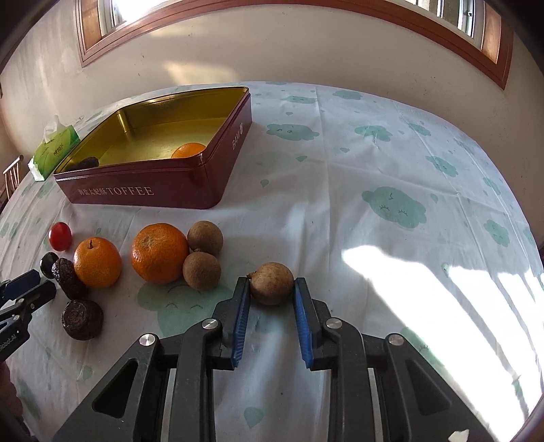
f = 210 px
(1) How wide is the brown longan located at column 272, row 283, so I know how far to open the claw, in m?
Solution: roughly 0.024 m
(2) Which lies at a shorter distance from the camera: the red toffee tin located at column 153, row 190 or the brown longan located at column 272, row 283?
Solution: The brown longan, I think.
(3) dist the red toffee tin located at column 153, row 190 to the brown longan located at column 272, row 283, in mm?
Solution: My estimate is 125 mm.
